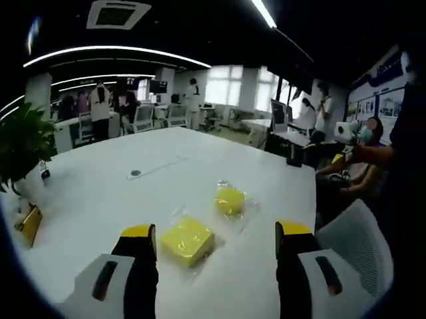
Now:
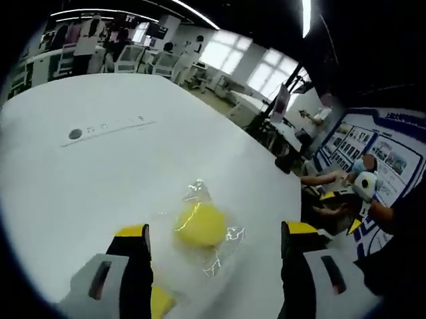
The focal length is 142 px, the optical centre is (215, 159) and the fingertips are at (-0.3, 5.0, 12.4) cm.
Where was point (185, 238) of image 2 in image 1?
[219, 207]
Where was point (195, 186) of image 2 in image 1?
[223, 184]
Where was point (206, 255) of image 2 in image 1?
[235, 218]
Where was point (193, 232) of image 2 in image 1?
[224, 203]
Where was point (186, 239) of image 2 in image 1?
[220, 207]
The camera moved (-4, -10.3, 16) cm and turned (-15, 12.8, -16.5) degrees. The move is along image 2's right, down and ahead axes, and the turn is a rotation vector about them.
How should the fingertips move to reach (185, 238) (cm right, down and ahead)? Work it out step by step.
Same point in image 1: (219, 207)
Lens distortion: too large to triangulate
Depth by eye ≈ 17.2 cm
Right of the camera ≈ -4.2 cm
Down from the camera ≈ 11.0 cm
From the fingertips = (right, down, depth) - fingertips = (-4.2, 11.0, 17.2) - (-0.3, 5.0, 12.4) = (-3.9, 6.0, 4.8) cm
Between the fingers? no
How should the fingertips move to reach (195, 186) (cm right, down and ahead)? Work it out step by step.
Same point in image 1: (223, 184)
Lens distortion: small
Corrected for the turn = (223, 184) rotated by (15, -12.8, 16.5) degrees = (189, 144)
Disparity in y = 144 - 186 = -42 px
Pixels from centre = 144 - 159 = -15 px
Depth = (focal length · move down - pixels from centre · move ahead) / disparity = (142 · (-10.3) - (-15) · 16) / (-42) = (-1462.6 - (-240)) / (-42) = -1222.6 / (-42) = 29.1 cm
Right of the camera = (x - centre x) · depth / focal length = (195 - 215) · 29.1 / 142 = -4.1 cm
Down from the camera = (y - centre y) · depth / focal length = (186 - 159) · 29.1 / 142 = 5.5 cm
From the fingertips = (right, down, depth) - fingertips = (-4.1, 5.5, 29.1) - (-0.3, 5.0, 12.4) = (-3.8, 0.5, 16.7) cm
Between the fingers? no
